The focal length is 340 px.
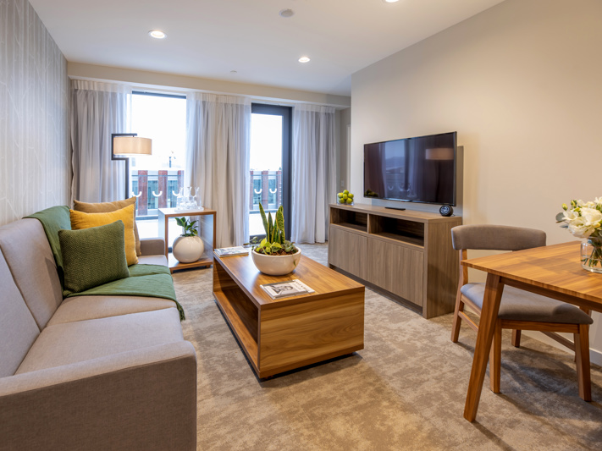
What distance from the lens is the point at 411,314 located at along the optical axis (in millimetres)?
2851

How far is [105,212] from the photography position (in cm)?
268

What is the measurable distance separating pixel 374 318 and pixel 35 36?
11.8ft

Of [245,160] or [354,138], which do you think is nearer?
[354,138]

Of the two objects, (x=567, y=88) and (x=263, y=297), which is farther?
(x=567, y=88)

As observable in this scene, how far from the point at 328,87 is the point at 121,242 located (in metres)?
3.98

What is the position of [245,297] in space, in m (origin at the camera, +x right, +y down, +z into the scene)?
(-0.46, 0.60, 2.77)

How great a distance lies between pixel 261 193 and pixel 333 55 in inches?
98.8

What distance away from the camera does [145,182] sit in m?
4.71

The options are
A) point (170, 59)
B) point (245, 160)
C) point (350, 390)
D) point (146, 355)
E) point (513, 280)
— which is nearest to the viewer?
point (146, 355)

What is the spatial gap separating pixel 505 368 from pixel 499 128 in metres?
1.77

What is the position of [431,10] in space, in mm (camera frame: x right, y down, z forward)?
(1044, -1727, 2742)

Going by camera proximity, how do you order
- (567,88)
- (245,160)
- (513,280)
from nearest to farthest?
(513,280) < (567,88) < (245,160)

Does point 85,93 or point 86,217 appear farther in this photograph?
point 85,93

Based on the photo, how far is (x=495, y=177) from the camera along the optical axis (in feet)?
8.99

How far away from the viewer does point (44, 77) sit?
116 inches

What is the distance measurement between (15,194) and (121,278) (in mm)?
953

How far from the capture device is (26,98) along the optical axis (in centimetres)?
246

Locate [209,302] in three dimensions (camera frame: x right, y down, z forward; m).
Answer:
(-0.82, 0.69, 2.99)

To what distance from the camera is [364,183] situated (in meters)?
4.03

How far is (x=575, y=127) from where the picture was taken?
223cm

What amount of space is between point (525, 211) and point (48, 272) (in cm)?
315

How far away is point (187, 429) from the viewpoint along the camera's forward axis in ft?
3.24
